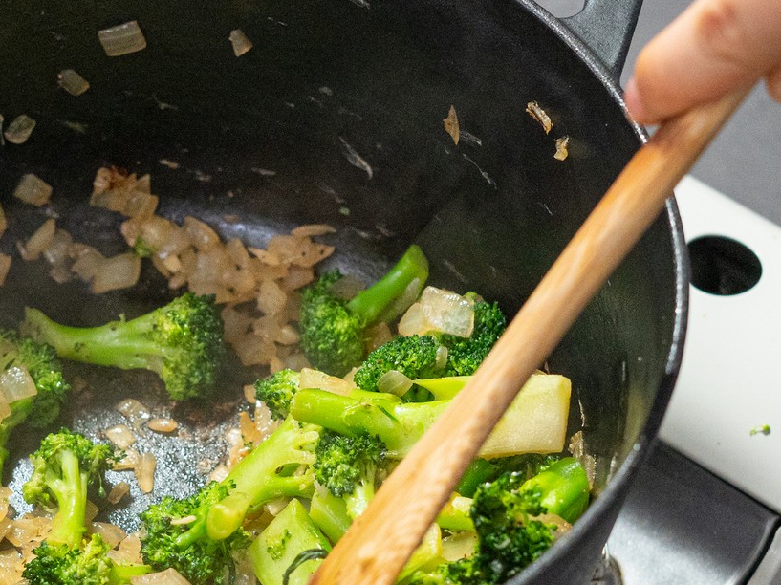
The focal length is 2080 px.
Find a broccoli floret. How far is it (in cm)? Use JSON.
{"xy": [416, 417], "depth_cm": 49.8}
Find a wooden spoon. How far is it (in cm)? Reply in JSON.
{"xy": [474, 413], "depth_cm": 41.2}
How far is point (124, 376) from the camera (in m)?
0.566
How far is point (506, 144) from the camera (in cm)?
52.1
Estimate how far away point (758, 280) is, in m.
0.531
